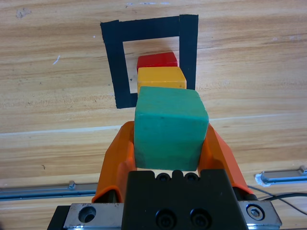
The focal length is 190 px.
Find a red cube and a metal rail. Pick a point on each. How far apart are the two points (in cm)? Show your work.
Red cube: at (157, 60), depth ≈ 19.1 cm
Metal rail: at (283, 178), depth ≈ 30.7 cm
Gap in the image plane ≈ 26.3 cm
Depth gap = 30.7 - 19.1 = 11.6 cm
Distance = √(gap in the image plane² + depth gap²) = √(26.3² + 11.6²) = 28.7 cm
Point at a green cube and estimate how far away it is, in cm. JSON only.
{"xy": [170, 127], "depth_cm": 10.3}
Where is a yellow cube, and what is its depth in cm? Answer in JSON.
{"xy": [161, 79], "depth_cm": 14.8}
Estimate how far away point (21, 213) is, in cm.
36.7
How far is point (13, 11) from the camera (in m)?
0.19
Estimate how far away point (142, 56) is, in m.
0.21
